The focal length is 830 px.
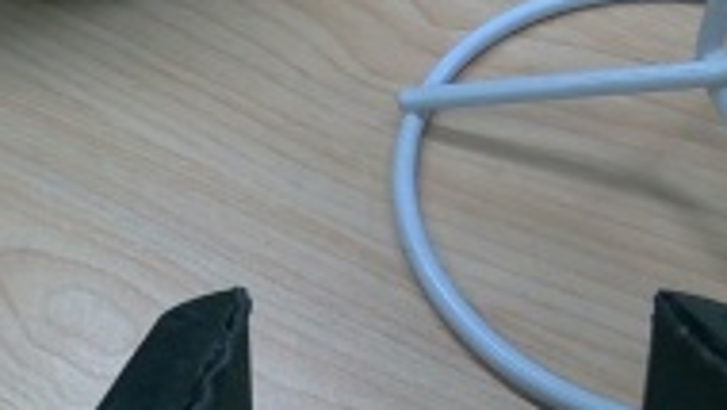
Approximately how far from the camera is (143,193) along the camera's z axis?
0.198 m

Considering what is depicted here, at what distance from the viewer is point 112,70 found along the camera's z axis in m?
0.228

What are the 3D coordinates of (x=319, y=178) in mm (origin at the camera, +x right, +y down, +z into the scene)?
(-10, -6, 197)

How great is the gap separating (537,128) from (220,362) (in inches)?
5.31

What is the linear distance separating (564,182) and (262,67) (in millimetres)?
85

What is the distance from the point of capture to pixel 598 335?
0.165 m

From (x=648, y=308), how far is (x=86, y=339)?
0.117 meters

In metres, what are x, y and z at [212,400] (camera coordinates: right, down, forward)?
(-0.014, 0.019, 0.079)

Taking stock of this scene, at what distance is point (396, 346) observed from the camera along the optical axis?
166 mm

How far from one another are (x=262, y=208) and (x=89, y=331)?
47 millimetres

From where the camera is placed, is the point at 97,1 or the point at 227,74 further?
the point at 97,1

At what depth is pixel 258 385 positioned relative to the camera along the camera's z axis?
163 mm

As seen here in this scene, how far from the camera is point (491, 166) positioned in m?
0.195

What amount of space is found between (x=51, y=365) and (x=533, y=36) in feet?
0.469

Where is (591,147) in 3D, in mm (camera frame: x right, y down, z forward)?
(53, -13, 197)

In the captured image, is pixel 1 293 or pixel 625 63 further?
pixel 625 63

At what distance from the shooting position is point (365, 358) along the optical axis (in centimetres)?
16.5

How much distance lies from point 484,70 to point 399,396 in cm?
9.3

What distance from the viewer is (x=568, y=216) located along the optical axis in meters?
0.184

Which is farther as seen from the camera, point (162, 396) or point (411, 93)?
point (411, 93)

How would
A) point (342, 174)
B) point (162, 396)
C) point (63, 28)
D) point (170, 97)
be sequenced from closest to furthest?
point (162, 396) < point (342, 174) < point (170, 97) < point (63, 28)

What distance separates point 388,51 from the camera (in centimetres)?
22.4

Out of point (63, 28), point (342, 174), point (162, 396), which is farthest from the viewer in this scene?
point (63, 28)
